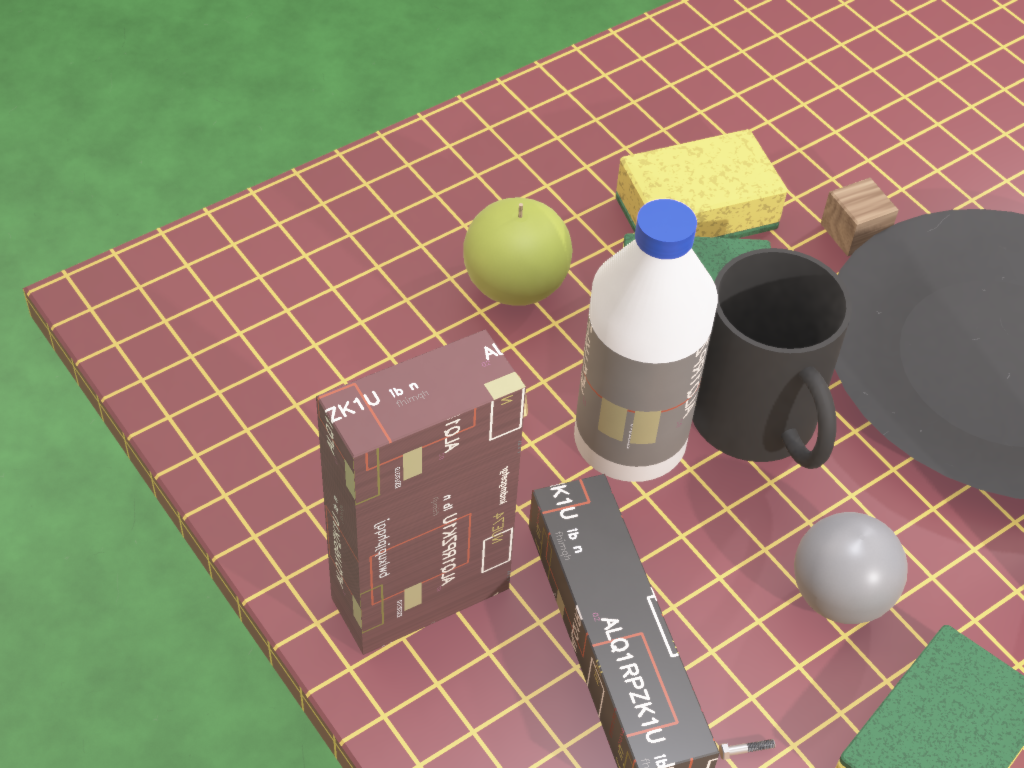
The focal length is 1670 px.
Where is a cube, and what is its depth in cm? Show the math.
Location: (857, 214)
Opposite edges: (829, 234), (882, 191)
Size in the image = √((882 - 829)² + (234 - 191)²) = 68 px
Actual size ≈ 4.3 cm
Depth = focal length · actual size / size in the image = 1670 · 4.3 / 68 = 105.6 cm
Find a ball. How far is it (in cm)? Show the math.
Location: (850, 568)
Opposite edges: (794, 568), (906, 568)
Size in the image = 906 - 794 = 112 px
Actual size ≈ 5.8 cm
Depth = focal length · actual size / size in the image = 1670 · 5.8 / 112 = 86.5 cm
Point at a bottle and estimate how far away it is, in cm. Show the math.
Location: (645, 348)
Opposite edges: (586, 331), (707, 348)
Size in the image = √((707 - 586)² + (348 - 331)²) = 122 px
Actual size ≈ 6.5 cm
Depth = focal length · actual size / size in the image = 1670 · 6.5 / 122 = 89.0 cm
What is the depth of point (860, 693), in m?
0.881
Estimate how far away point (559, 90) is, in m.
1.163
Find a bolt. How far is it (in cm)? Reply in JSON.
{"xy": [744, 748], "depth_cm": 85.2}
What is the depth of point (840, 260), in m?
1.075
